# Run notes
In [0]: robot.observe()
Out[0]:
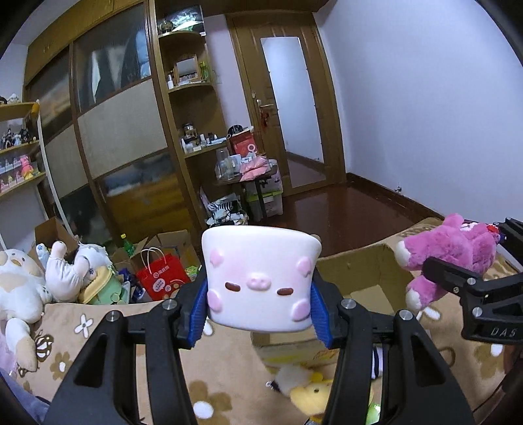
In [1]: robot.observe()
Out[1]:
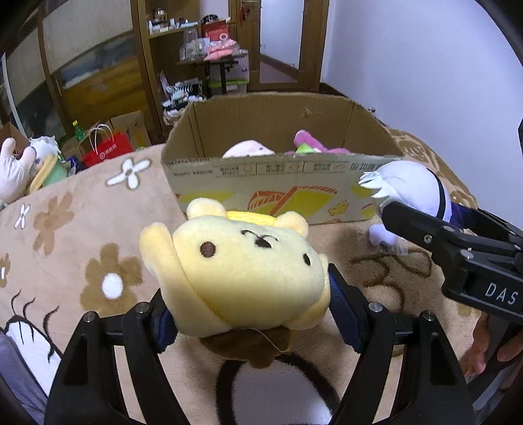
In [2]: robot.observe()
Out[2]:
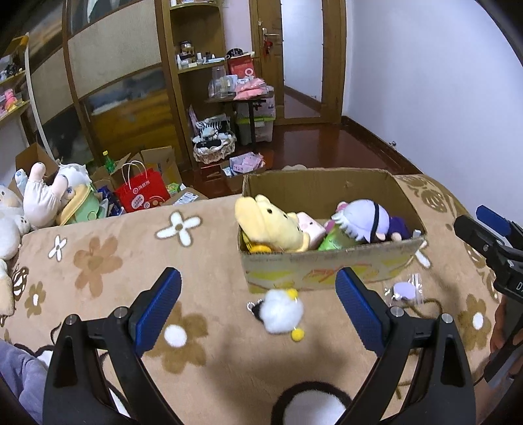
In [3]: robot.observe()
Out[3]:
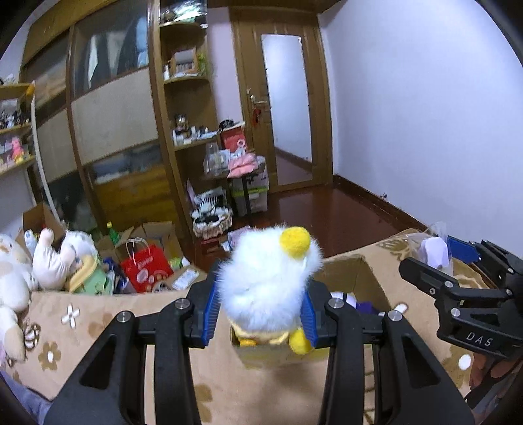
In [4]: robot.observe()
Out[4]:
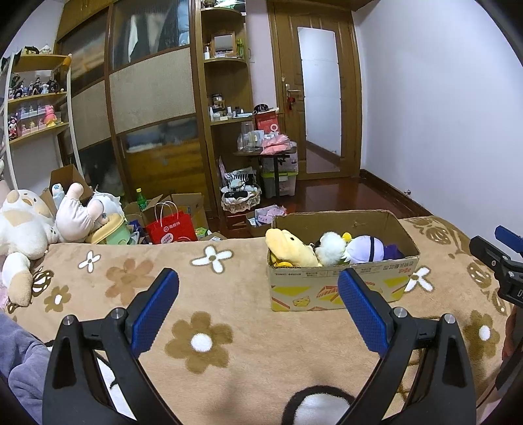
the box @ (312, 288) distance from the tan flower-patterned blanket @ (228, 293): 162 mm.
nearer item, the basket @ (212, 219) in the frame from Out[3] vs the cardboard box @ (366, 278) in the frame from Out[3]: The cardboard box.
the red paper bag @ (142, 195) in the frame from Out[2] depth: 818 mm.
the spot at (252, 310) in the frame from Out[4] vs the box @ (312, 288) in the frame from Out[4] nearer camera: The box @ (312, 288) in the frame from Out[4].
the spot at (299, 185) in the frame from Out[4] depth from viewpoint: 1978 mm.
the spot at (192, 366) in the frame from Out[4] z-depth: 224 mm.
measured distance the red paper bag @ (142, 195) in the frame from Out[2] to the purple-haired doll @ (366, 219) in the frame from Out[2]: 899 mm.
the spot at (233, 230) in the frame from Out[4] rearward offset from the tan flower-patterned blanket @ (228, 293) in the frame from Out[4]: 966 mm.
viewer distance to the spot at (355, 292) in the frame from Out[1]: 82 mm.
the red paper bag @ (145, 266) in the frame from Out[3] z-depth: 848 mm.
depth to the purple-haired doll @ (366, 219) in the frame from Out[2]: 214 mm.
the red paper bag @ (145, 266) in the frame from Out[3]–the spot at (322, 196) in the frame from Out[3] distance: 1668 mm.
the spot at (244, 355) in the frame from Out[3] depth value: 243 mm.
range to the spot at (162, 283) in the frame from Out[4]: 85 mm.
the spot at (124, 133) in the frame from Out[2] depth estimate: 1085 mm.
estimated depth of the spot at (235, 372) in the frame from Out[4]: 217 mm.
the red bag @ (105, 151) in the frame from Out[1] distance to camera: 653 mm.
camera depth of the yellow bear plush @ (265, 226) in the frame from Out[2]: 215 mm.
